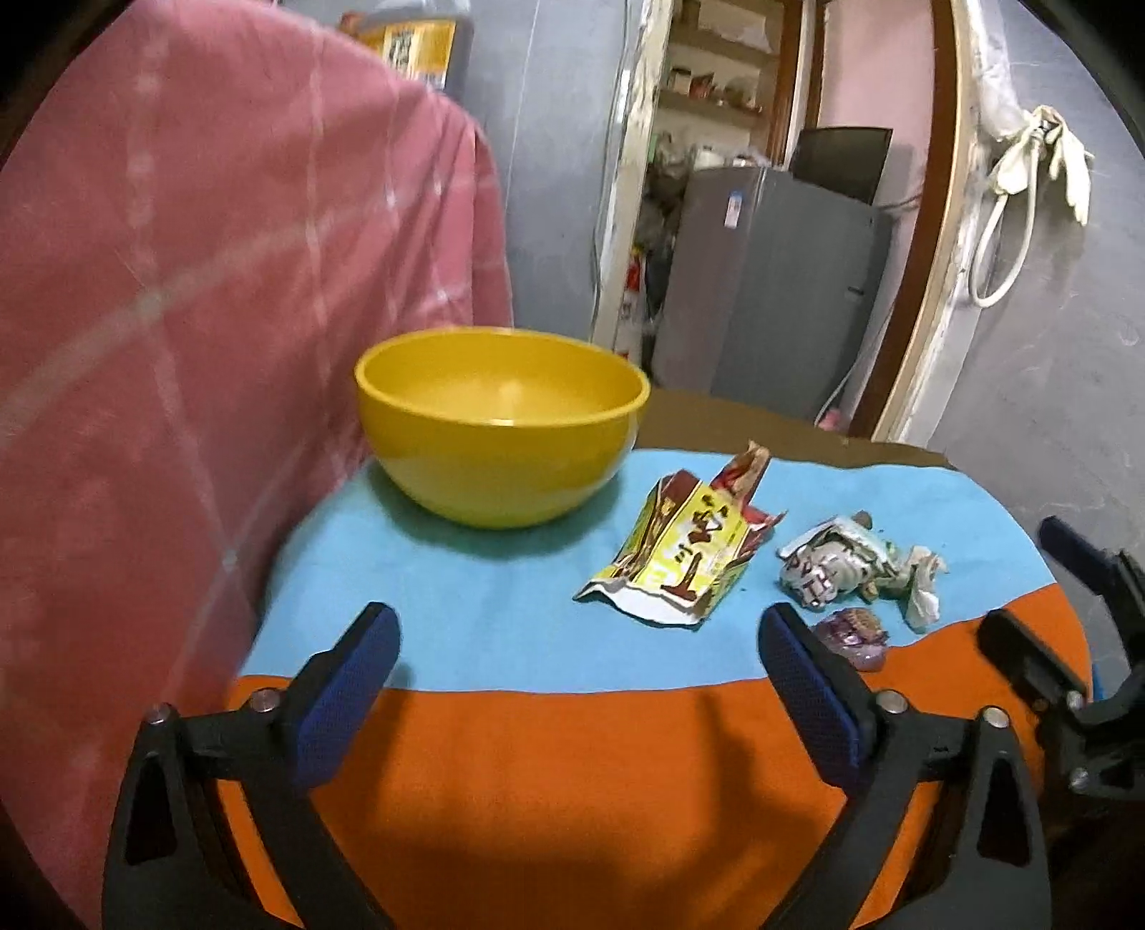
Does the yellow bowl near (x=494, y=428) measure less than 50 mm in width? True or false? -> False
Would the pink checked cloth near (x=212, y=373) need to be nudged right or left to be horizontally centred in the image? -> right
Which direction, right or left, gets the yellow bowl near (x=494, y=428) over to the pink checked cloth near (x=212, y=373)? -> left
